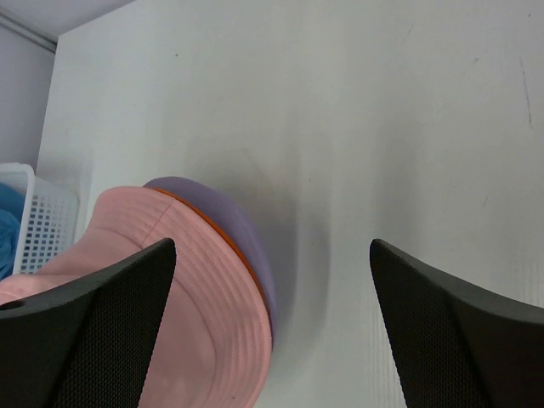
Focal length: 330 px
[request] With y measured upward from the image's bottom edge, which of the pink hat at x=189, y=306 or the purple hat brim at x=229, y=207 comes first when sorting by y ascending?
[reply] The pink hat
[request] If this image were spun half a turn, would the gripper appear left of the pink hat at x=189, y=306?
[reply] Yes
